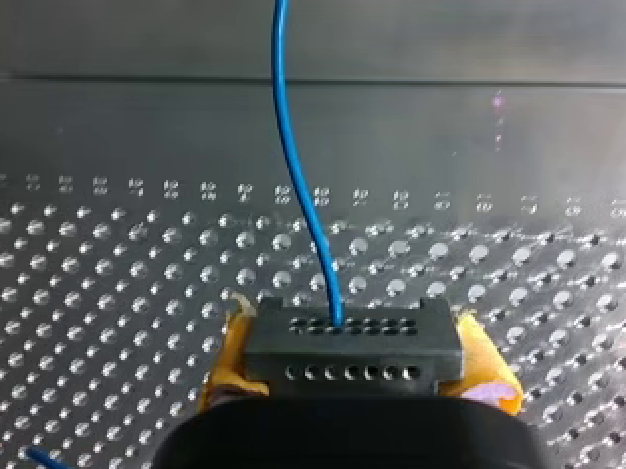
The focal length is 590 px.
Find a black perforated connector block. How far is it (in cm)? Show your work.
Position in the image: (391, 353)
Opposite edges: (246, 347), (460, 347)
Size in the image = 460 − 246 = 214 px
Physical size ≈ 3.9 cm
Depth = focal length × physical size ÷ size in the image = 590 × 3.9 ÷ 214 = 10.8 cm
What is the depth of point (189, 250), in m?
0.316
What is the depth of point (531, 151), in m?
0.276
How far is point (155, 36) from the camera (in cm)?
29.5
